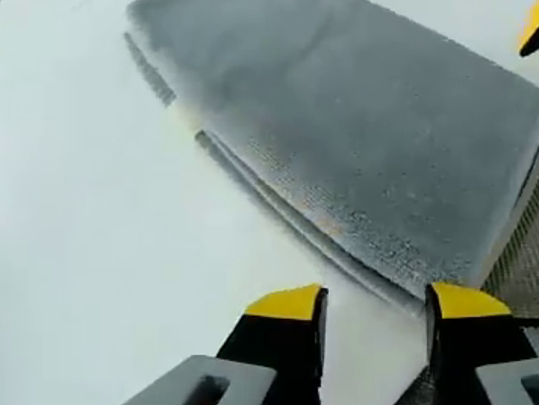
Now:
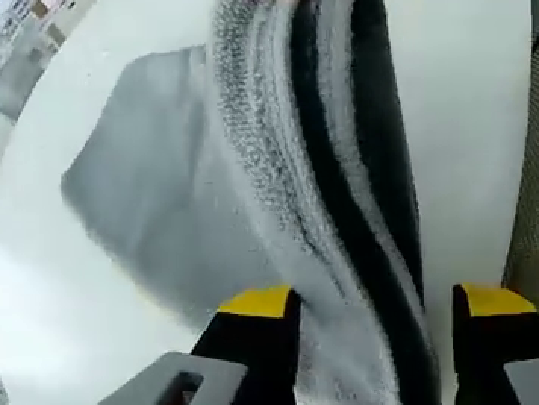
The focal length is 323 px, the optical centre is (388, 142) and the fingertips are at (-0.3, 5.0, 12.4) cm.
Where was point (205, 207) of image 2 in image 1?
[302, 87]
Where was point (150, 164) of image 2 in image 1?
[248, 34]
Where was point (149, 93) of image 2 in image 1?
out of view
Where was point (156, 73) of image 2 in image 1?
out of view
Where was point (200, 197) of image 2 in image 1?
[299, 79]
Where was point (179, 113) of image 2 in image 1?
[300, 16]
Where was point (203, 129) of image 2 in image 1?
[324, 38]
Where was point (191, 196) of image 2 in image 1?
[288, 74]
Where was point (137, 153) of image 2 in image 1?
[233, 20]
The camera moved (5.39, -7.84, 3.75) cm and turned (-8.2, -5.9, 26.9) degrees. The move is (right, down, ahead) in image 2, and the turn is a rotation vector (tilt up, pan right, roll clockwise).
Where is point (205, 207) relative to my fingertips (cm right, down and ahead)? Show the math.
Match in image 1: (302, 87)
Lens distortion: too large to triangulate
Depth by eye ≈ 16.0 cm
Right of the camera ≈ -10.5 cm
Down from the camera ≈ 3.7 cm
From the fingertips = (right, down, depth) - fingertips = (-10.5, 3.7, 16.0) - (-0.3, 5.0, 12.4) = (-10.2, -1.3, 3.6) cm
If I closed now, would that point be between the fingertips? no
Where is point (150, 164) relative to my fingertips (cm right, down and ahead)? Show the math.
Match in image 1: (248, 34)
Lens distortion: too large to triangulate
Depth by eye ≈ 18.7 cm
Right of the camera ≈ -17.3 cm
Down from the camera ≈ 1.6 cm
From the fingertips = (right, down, depth) - fingertips = (-17.3, 1.6, 18.7) - (-0.3, 5.0, 12.4) = (-17.0, -3.4, 6.3) cm
If I closed now, would that point be between the fingertips? no
